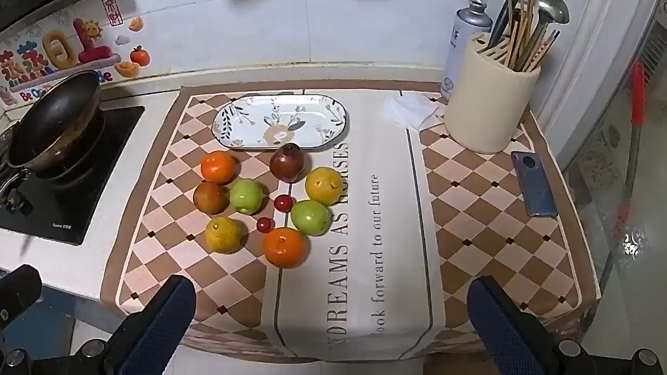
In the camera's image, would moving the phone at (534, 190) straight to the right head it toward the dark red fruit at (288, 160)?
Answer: No.
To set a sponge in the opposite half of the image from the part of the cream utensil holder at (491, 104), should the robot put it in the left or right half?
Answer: Left.
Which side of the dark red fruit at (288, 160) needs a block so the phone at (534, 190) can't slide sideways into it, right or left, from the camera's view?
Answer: Right.
